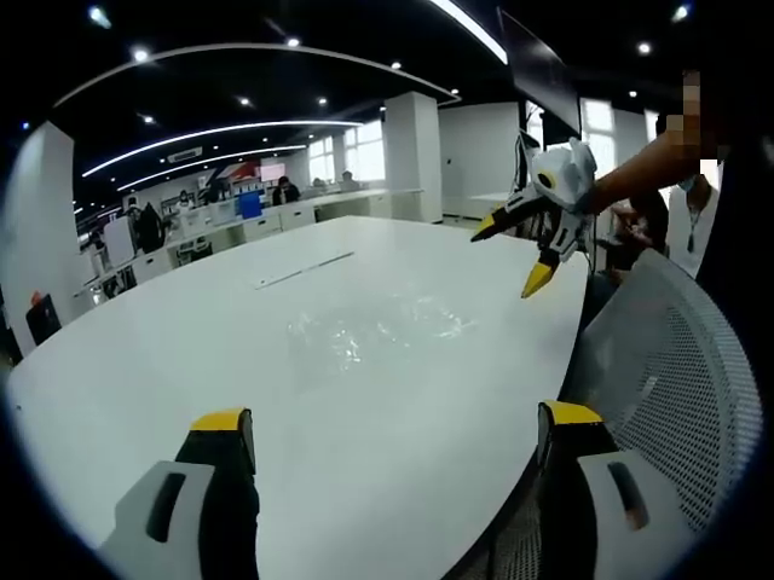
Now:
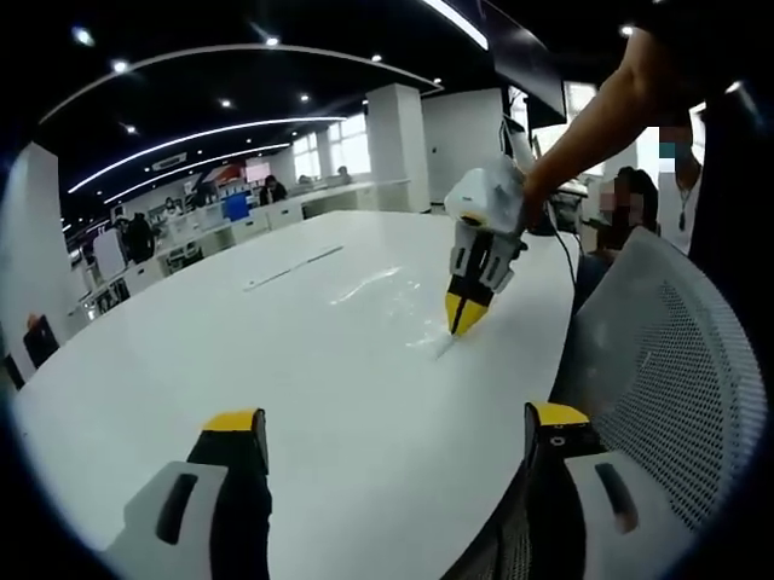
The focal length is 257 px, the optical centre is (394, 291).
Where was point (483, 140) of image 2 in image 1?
[497, 154]
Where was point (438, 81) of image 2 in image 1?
[455, 92]
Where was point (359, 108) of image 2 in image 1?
[376, 114]
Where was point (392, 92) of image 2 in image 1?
[410, 100]
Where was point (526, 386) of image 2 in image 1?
[531, 400]
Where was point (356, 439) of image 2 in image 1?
[360, 444]
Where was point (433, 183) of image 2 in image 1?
[446, 194]
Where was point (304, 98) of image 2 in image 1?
[322, 101]
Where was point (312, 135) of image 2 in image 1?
[328, 139]
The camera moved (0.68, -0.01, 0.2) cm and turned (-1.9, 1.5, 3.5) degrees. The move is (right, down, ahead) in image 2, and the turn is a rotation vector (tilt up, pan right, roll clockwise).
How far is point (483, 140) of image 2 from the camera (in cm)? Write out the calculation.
Same point in image 1: (497, 154)
Lens distortion: too large to triangulate
Depth by eye ≈ 416.0 cm
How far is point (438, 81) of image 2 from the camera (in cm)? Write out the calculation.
Same point in image 1: (455, 92)
Lens distortion: too large to triangulate
Depth by eye ≈ 390.1 cm
